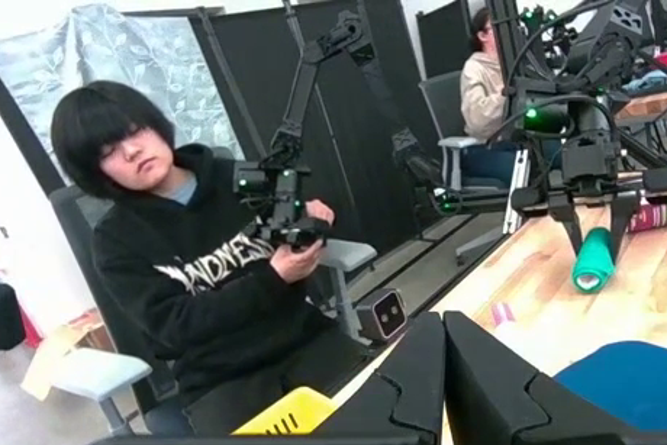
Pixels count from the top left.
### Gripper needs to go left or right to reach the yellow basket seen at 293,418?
left

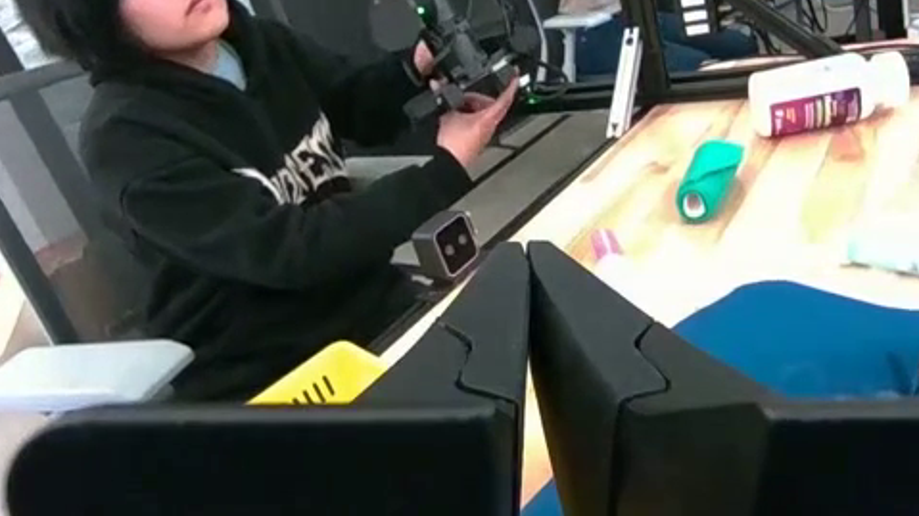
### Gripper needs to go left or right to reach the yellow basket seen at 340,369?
left

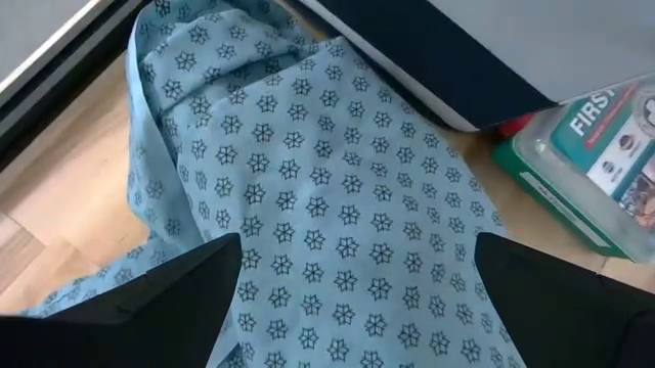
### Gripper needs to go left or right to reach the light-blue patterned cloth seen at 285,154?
left

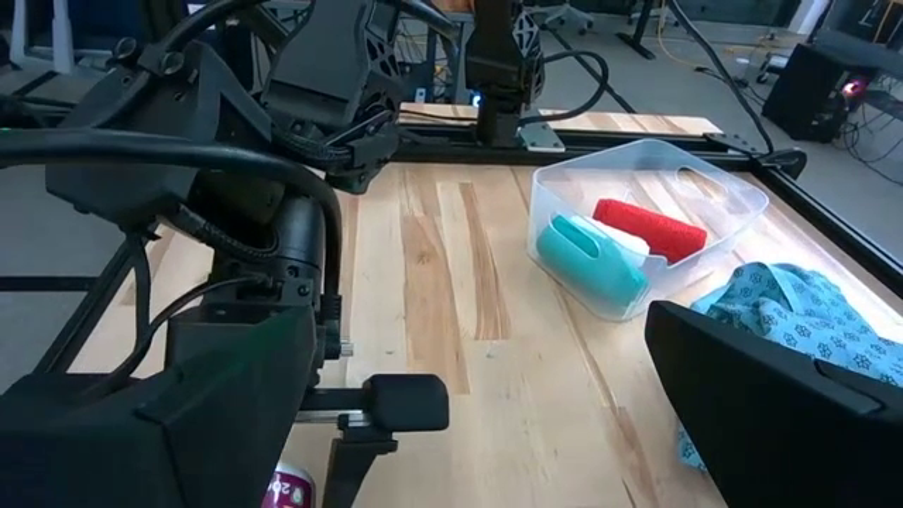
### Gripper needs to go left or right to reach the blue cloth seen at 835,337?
right

